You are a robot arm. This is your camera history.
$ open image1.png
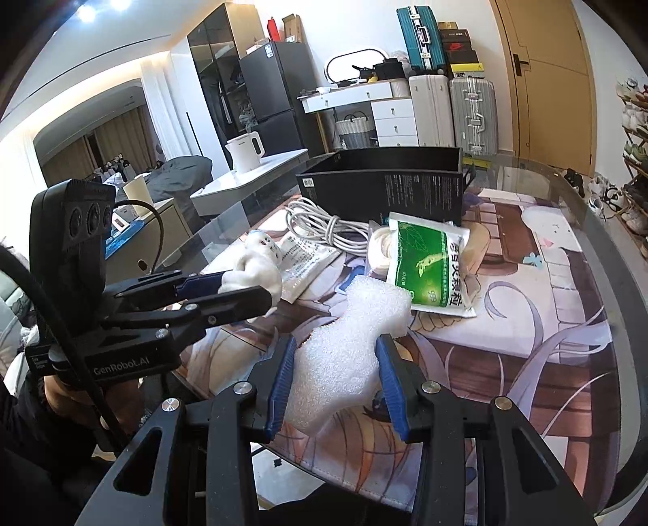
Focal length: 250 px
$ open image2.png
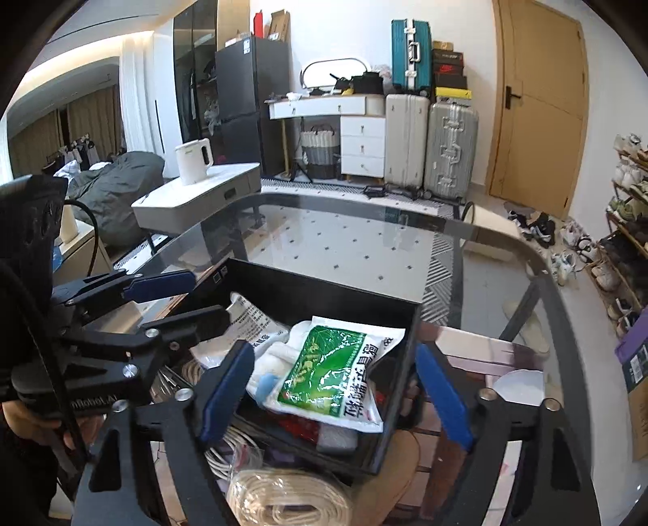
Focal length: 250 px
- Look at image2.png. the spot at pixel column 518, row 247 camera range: 38.8 cm
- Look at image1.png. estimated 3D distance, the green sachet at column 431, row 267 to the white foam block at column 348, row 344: 8.5 cm
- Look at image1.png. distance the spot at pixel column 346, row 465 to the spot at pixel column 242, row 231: 34.4 cm
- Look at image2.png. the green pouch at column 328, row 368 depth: 14.6 cm
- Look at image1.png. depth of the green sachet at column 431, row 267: 16.1 cm
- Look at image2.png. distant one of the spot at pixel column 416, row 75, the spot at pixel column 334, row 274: the spot at pixel column 416, row 75
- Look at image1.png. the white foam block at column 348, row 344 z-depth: 11.4 cm
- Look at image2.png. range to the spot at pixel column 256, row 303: 23.0 cm
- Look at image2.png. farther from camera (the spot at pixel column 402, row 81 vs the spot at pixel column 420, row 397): the spot at pixel column 402, row 81
